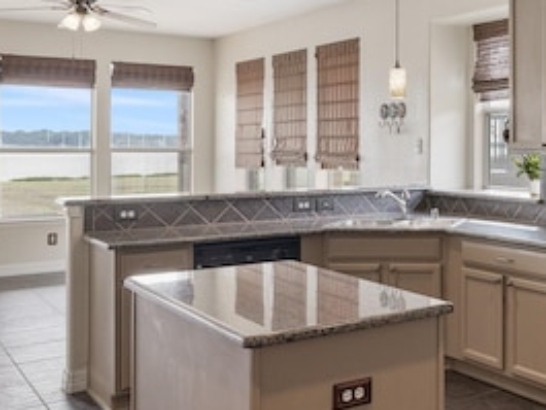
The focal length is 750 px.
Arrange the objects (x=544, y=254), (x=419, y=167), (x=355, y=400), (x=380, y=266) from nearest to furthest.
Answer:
(x=355, y=400) < (x=544, y=254) < (x=380, y=266) < (x=419, y=167)

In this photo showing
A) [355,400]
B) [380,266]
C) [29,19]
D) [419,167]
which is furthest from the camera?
[29,19]

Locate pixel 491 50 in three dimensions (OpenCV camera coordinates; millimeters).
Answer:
(1632, -1160, 5486)

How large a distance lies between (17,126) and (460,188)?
5.08m

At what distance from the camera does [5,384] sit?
4719 mm

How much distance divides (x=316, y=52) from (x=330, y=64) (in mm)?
317

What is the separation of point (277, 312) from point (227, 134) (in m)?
7.04

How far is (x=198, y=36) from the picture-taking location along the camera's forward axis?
9.40 m

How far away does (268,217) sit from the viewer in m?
5.05

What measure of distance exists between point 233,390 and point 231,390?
13mm

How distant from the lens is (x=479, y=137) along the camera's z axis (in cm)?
570

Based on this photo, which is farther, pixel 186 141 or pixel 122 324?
pixel 186 141

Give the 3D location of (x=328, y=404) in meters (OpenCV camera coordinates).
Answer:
(0.16, 0.56, 2.12)

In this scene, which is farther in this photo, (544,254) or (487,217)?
(487,217)

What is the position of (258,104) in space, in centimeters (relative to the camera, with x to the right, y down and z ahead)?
(-13, -109, 838)

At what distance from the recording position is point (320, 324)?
208 centimetres

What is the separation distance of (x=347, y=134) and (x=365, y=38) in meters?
0.87

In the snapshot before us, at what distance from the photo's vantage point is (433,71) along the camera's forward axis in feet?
18.7

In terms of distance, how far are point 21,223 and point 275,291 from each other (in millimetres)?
6639

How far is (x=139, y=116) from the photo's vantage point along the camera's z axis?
9276 millimetres

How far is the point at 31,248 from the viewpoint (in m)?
8.72

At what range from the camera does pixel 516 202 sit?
191 inches

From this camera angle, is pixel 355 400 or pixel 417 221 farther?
pixel 417 221
